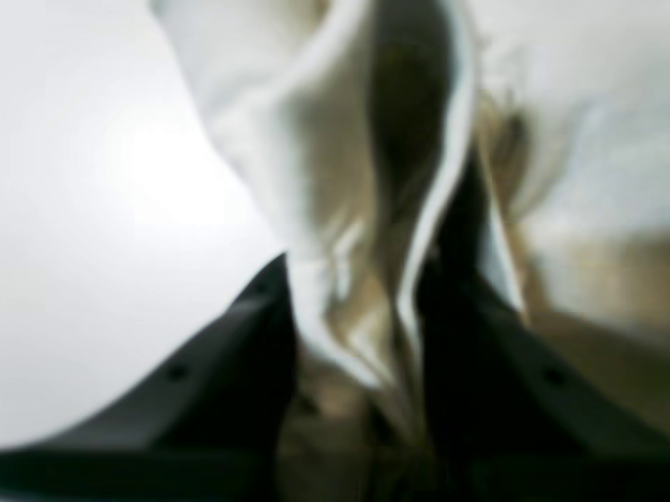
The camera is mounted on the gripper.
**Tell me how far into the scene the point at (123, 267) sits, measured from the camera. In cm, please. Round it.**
13 cm

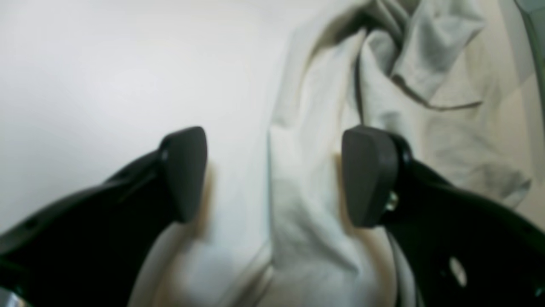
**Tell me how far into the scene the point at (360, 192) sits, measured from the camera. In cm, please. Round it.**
8 cm

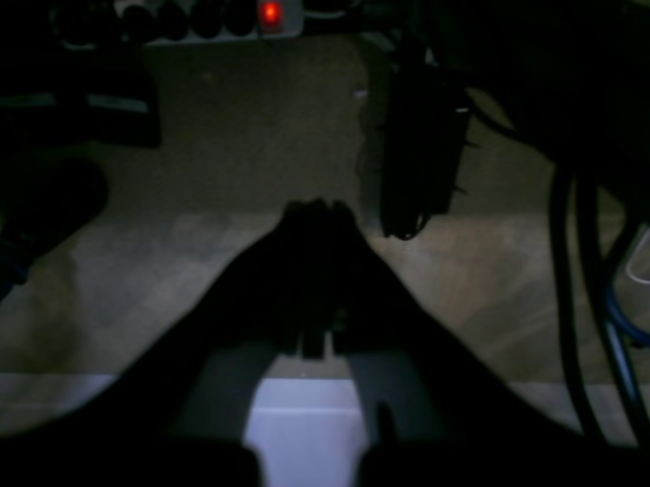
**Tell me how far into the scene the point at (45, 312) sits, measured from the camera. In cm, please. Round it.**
92 cm

